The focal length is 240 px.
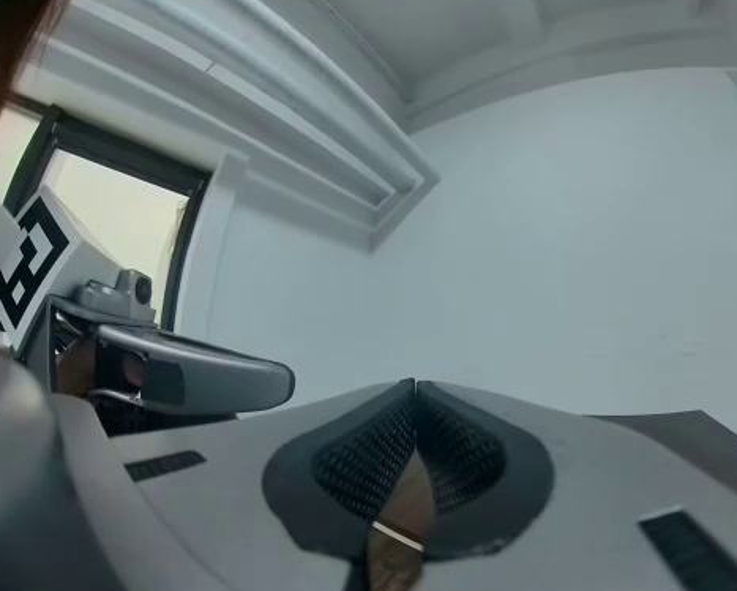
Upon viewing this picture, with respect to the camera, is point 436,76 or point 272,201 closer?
point 272,201

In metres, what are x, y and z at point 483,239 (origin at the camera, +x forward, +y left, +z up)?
(1.220, -0.648, 0.309)

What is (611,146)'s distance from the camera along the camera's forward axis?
0.721 m

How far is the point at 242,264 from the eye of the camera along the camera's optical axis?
1.170m

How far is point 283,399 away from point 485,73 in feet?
8.450

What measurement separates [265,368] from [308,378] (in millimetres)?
1382

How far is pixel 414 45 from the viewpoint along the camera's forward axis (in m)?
1.529

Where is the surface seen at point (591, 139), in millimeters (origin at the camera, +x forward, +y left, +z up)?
(799, -1215, 840)

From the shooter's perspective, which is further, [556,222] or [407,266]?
[407,266]

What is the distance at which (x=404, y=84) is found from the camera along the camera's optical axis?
1937 mm

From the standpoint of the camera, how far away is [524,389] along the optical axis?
0.985m

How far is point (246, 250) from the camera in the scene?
3.876ft

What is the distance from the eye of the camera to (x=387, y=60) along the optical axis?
5.710 feet

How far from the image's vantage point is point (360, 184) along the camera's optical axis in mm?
1645

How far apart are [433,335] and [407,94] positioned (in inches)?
94.39

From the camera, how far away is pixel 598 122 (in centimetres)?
75.5

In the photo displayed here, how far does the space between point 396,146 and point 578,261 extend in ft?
3.778

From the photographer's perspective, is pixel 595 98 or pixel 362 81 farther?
pixel 362 81

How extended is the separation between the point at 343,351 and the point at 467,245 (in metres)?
1.032

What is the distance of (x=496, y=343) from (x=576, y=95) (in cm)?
164.8

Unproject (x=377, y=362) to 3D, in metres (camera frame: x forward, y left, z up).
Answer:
(1.626, -0.058, -0.457)
